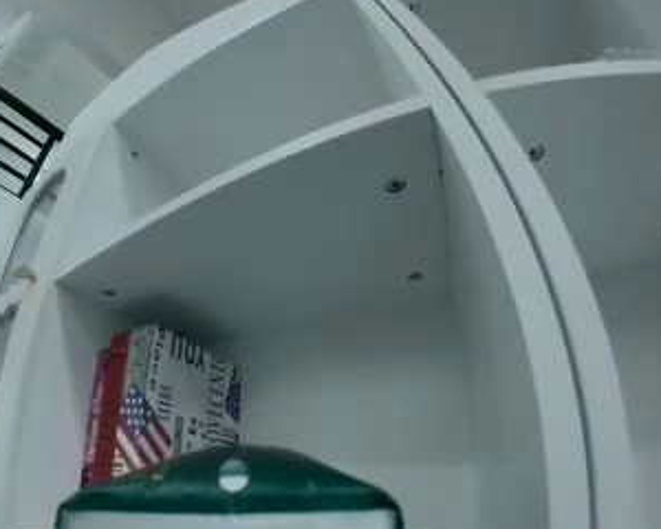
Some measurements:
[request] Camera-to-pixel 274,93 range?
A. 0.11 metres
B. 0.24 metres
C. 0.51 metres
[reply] C.
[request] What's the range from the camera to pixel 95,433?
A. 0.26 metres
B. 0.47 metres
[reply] A.
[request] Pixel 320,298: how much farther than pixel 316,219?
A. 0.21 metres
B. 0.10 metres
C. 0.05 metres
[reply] B.
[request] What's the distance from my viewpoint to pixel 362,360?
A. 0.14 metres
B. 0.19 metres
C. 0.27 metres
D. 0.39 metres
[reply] D.
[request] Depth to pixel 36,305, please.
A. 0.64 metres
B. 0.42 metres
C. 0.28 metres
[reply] C.
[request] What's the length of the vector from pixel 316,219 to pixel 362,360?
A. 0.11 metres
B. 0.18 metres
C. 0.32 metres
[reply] B.
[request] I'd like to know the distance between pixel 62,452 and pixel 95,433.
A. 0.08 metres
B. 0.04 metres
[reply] B.
